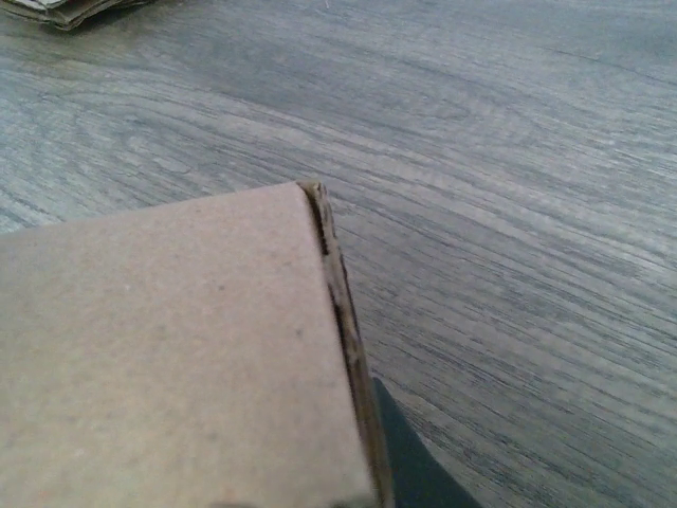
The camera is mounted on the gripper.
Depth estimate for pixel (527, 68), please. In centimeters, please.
approx. 21.2 cm
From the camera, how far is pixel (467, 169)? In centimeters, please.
approx. 17.8 cm
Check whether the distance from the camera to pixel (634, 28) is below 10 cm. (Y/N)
N
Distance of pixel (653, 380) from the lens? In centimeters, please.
approx. 12.4 cm
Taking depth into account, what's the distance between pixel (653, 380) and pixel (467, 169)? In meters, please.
approx. 0.100 m
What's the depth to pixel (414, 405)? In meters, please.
approx. 0.128 m
